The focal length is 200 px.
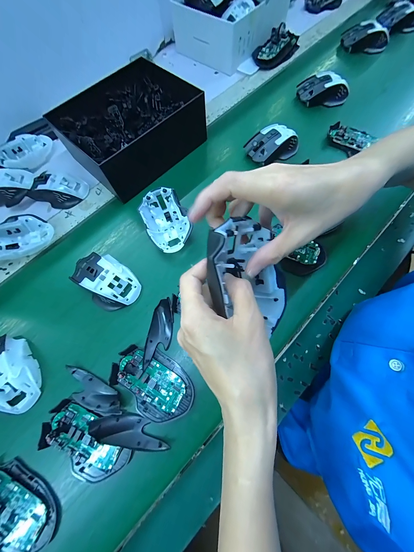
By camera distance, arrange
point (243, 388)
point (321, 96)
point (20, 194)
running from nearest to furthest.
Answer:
point (243, 388) < point (20, 194) < point (321, 96)

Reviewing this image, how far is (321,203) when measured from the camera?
15.3 centimetres

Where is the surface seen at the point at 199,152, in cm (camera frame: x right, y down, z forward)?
(-1.6, -26.7, 44.1)

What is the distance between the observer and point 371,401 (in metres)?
0.182

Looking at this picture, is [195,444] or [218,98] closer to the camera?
[195,444]

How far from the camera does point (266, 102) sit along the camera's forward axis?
47.9cm

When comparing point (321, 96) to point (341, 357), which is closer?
point (341, 357)

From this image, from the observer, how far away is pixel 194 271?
0.570ft

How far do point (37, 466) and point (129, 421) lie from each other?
12.5cm

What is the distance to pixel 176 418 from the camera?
266mm

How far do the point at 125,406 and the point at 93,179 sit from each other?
16.37 inches

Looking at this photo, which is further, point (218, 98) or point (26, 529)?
point (218, 98)

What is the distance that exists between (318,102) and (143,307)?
559 millimetres

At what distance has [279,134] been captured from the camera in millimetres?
380

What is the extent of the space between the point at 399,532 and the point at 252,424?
12.4cm

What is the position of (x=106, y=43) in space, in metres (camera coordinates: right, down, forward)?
(-0.286, -0.661, 0.579)

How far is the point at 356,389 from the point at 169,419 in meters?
0.221

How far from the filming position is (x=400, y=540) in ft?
0.439

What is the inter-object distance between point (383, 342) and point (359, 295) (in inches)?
5.19

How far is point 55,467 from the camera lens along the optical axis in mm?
260

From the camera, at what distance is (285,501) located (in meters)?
0.804

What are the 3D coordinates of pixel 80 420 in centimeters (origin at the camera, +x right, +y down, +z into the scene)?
(-16.5, 18.8, 26.6)

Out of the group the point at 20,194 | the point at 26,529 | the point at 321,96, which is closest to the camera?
the point at 26,529
